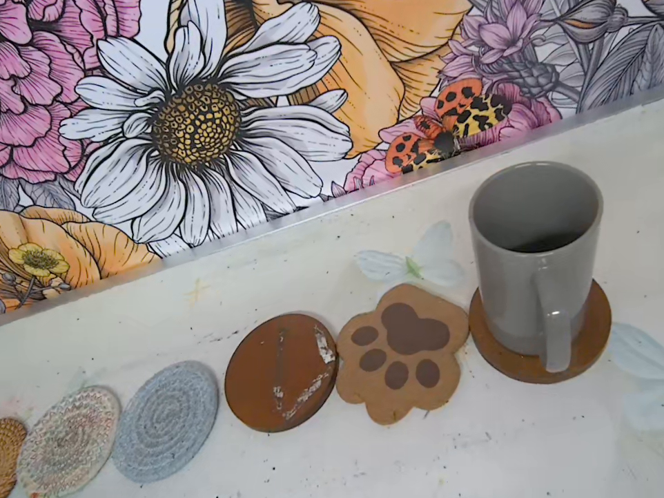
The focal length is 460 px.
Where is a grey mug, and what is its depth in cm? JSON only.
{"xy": [533, 257], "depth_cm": 27.7}
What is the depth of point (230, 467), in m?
0.396
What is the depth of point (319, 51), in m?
0.460
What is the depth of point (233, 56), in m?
0.453
